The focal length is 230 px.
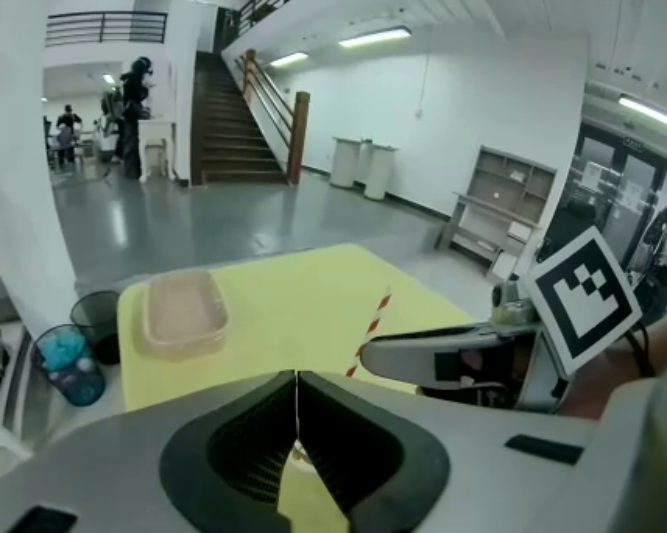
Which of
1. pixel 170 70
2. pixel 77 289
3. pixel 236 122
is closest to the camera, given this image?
pixel 77 289

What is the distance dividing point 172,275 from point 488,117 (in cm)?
330.7

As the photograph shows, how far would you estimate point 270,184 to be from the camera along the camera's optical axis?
294.8 cm

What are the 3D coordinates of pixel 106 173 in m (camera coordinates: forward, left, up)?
(2.363, 3.302, 1.371)

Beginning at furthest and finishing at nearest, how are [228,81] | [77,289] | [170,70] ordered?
[228,81] > [170,70] > [77,289]

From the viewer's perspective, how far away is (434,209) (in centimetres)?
306.6

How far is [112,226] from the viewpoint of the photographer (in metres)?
1.228

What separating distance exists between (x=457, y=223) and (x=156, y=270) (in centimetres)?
301.7

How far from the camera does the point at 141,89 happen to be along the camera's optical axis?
185.5 centimetres

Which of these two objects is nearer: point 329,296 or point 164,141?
point 329,296

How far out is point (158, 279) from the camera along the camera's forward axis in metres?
0.337

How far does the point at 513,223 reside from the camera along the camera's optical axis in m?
2.145

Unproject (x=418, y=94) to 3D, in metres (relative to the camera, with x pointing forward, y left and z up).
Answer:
(2.716, -1.223, 2.287)

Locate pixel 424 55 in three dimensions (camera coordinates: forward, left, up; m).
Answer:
(2.449, -1.332, 2.769)

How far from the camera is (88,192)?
168.4 cm

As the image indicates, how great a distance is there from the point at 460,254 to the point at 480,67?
2276 mm

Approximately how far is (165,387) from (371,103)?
13.512ft

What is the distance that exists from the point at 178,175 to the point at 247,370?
293.2 centimetres

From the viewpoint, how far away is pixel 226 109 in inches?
129.04

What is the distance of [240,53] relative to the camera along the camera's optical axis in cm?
351.5

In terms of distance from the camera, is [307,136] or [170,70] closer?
[170,70]

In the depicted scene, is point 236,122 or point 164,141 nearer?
point 164,141

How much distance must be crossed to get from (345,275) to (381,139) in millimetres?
3448
